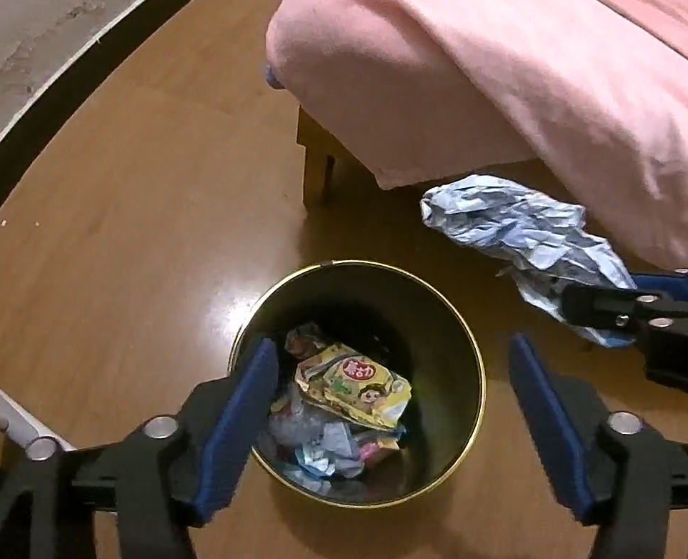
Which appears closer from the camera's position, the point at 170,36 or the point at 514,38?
the point at 514,38

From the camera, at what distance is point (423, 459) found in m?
0.51

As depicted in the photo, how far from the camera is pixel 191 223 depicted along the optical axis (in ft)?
2.34

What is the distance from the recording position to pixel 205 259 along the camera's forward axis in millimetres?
690

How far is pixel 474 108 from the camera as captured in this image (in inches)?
13.97

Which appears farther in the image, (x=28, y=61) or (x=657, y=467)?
(x=28, y=61)

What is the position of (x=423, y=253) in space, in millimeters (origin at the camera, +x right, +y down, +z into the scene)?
(136, -44, 745)

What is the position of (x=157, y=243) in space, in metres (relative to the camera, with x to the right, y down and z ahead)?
(-0.314, -0.054, 0.689)

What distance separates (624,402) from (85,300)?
0.94m

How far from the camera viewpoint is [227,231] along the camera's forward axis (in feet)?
2.35

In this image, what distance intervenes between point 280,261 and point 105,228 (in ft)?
1.06

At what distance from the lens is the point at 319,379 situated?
1.723 feet

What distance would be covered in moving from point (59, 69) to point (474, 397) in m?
0.94

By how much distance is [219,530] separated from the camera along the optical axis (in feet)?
1.72

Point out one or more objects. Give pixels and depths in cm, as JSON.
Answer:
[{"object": "dark baseboard", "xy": [51, 108], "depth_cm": 71.0}, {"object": "paper", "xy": [519, 234], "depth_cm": 17.8}, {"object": "pink blanket", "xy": [566, 50], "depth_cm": 33.8}]

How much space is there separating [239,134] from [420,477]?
2.221 ft

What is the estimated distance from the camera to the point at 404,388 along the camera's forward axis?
1.855 ft

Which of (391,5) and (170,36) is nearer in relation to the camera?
(391,5)
